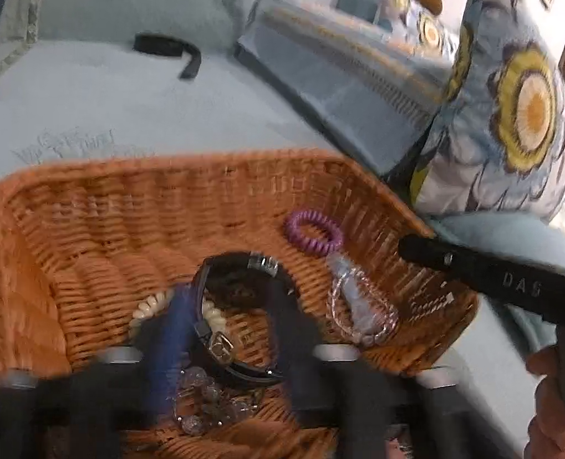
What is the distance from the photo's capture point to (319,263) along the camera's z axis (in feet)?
0.85

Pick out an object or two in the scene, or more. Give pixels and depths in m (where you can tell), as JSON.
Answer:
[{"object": "clear bead bracelet", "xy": [363, 310]}, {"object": "black band", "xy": [247, 269]}, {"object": "purple spiral tie", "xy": [313, 230]}, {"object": "orange wicker basket", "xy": [36, 227], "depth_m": 0.160}, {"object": "floral pillow", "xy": [507, 127], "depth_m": 0.359}]

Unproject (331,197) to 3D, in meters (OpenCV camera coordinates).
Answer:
(0.045, -0.029, 0.308)

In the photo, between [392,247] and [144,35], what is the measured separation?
82.6 cm

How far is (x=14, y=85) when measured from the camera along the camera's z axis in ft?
1.23

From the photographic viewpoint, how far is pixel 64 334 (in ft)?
0.48

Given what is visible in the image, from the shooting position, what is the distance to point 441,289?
23.1 cm

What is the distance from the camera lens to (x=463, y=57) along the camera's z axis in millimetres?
368

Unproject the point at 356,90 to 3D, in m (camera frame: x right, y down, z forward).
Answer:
(0.139, -0.245, 0.567)

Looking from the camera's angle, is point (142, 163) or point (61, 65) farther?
point (61, 65)

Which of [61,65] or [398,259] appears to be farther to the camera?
[61,65]

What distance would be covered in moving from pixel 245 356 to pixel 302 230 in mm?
139

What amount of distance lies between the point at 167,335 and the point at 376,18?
132.2 cm

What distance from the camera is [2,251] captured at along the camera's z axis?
11.1 centimetres

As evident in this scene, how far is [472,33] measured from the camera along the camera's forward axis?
13.65 inches

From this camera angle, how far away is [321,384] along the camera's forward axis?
8.0 centimetres

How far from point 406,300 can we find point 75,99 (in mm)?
466

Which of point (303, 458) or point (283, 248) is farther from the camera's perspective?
point (283, 248)
